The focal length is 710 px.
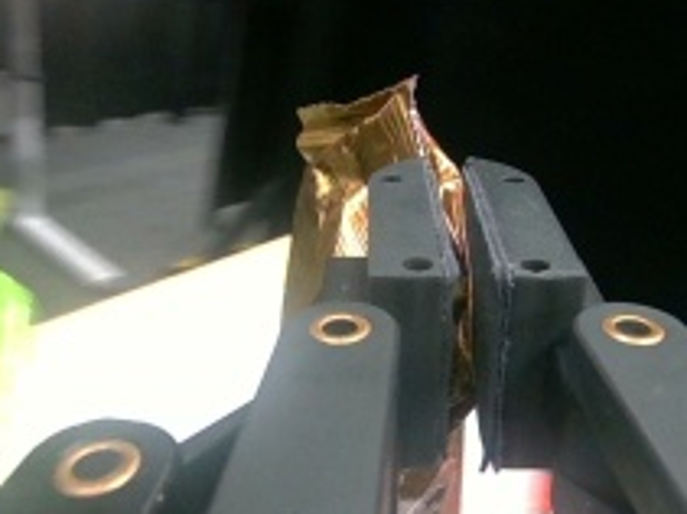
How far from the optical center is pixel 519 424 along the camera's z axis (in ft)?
0.284

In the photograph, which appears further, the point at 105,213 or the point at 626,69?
the point at 105,213

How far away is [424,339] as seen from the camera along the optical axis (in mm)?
85

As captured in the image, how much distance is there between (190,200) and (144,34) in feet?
2.158

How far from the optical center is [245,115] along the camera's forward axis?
1.502 metres

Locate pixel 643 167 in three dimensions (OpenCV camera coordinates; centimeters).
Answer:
(49.4, -14.7, 112.2)

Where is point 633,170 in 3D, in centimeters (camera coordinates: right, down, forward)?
(48.1, -14.3, 113.1)

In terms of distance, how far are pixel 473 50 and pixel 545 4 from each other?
0.155m

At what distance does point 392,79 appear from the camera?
4.572 ft

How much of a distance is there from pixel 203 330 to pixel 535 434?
43.1 centimetres

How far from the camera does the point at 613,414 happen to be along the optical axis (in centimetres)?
6.4

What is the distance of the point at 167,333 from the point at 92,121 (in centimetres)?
209.6

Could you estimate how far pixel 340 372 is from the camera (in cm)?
6.9

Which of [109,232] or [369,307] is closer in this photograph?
[369,307]

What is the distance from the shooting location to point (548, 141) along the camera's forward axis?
1214 mm

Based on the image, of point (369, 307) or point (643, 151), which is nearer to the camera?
point (369, 307)

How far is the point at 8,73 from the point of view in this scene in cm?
167.3
